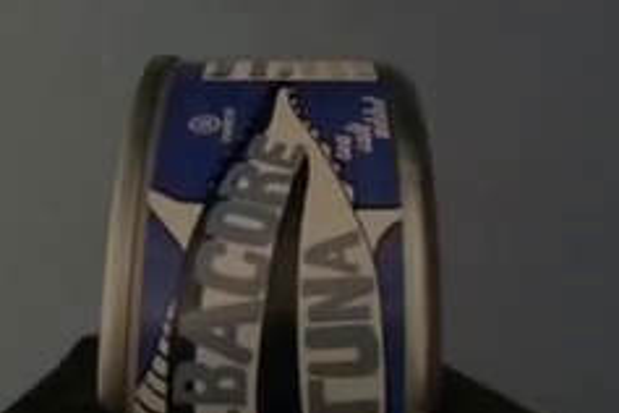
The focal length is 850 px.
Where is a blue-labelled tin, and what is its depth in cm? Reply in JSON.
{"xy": [270, 359], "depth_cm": 8.0}
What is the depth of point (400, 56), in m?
0.281
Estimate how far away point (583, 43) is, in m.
0.249
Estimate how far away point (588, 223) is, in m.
0.228
